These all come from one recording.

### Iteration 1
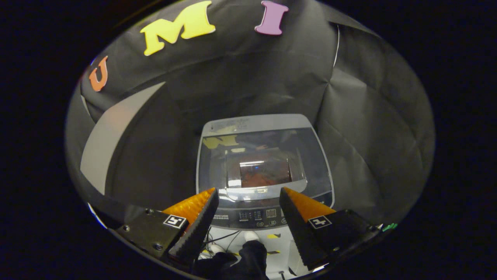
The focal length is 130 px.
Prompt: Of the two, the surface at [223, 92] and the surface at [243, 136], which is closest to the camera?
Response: The surface at [243, 136] is nearer the lens.


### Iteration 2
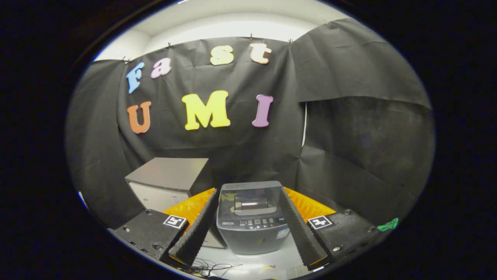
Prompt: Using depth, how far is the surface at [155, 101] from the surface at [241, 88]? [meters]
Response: The distance is about 0.639 m.

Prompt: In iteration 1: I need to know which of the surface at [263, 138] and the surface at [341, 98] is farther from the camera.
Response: The surface at [341, 98] sits farther back.

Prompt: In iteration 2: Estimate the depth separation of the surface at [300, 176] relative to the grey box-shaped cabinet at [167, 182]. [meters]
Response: Approximately 0.638 m.

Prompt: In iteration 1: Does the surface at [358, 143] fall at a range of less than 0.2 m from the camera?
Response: No.

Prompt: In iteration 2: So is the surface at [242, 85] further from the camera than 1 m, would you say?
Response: No.

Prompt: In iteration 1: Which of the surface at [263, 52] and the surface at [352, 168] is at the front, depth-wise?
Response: That's the surface at [263, 52].

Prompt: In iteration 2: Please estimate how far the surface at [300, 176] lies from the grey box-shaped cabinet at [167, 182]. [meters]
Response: Approximately 0.921 m.

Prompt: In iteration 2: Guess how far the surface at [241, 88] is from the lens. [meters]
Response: I'd say 0.707 m.

